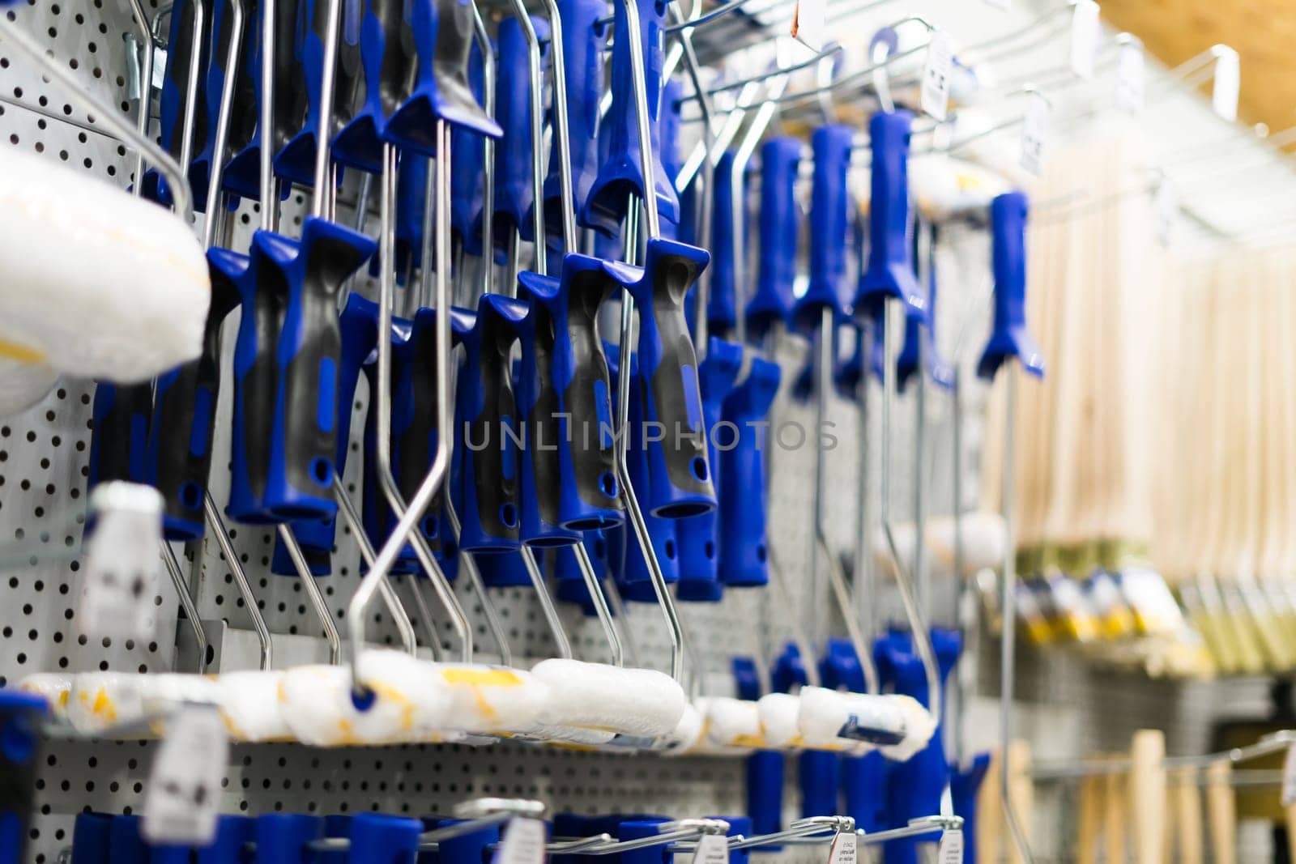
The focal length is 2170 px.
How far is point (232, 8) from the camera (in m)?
1.006
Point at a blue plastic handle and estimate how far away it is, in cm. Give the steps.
Location: (289, 372)
Endpoints: (274, 520), (308, 216)
Size in the image = sqrt((308 - 274)^2 + (520 - 216)^2) = 306 px
Actual size ≈ 12.5 cm
Depth = focal length * actual size / size in the image = 2170 * 12.5 / 306 = 88.6 cm
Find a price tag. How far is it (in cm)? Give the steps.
Location: (122, 563)
Endpoints: (116, 636), (130, 483)
Size in the image = sqrt((130 - 116)^2 + (636 - 483)^2) = 154 px
Actual size ≈ 5.3 cm
Depth = focal length * actual size / size in the image = 2170 * 5.3 / 154 = 74.7 cm
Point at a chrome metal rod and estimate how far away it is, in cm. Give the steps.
Location: (239, 578)
Endpoints: (205, 492), (270, 666)
Size in the image = sqrt((270 - 205)^2 + (666 - 492)^2) = 186 px
Actual size ≈ 8.3 cm
Depth = focal length * actual size / size in the image = 2170 * 8.3 / 186 = 96.8 cm
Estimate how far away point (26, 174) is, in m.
0.761
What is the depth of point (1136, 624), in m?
1.413
